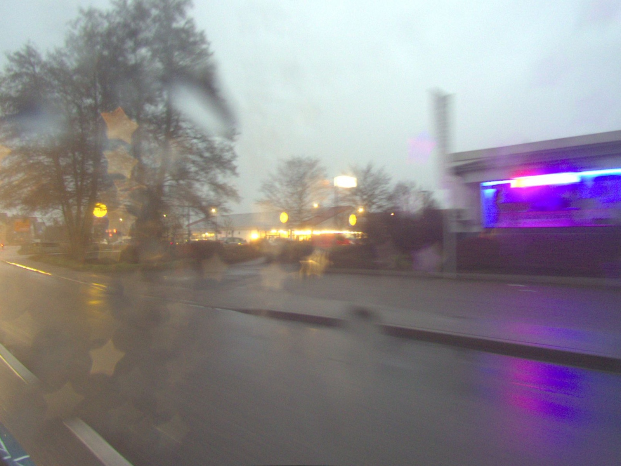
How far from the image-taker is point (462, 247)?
1337 cm

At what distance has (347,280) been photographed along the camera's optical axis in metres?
14.0

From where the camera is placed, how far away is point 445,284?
41.4ft

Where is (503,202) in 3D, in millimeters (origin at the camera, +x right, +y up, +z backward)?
(7047, 1087, -14446)

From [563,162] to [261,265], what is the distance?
1552 centimetres

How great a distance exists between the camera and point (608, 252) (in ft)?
35.1

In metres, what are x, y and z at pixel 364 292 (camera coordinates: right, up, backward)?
(1.49, -1.61, -10.84)

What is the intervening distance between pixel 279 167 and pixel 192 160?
8936mm

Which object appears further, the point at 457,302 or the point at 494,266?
the point at 494,266

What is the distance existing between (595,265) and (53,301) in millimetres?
14236

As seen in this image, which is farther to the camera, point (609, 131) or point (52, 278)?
point (52, 278)

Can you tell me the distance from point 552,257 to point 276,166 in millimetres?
21410

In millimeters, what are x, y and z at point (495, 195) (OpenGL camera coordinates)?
(8128, 1597, -17390)

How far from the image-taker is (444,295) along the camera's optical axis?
10201 millimetres

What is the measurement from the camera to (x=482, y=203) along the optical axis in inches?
587

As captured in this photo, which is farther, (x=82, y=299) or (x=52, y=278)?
(x=52, y=278)

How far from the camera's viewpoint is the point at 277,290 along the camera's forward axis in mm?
11533

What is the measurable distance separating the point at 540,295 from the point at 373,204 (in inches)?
980

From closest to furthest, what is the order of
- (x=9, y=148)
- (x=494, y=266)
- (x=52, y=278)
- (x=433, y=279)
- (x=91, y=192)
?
(x=494, y=266) < (x=433, y=279) < (x=52, y=278) < (x=91, y=192) < (x=9, y=148)

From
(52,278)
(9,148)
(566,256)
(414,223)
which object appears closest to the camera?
(566,256)

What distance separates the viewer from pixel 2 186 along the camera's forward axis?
24.8 metres

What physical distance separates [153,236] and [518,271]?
19.2 m

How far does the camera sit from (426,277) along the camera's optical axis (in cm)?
1351
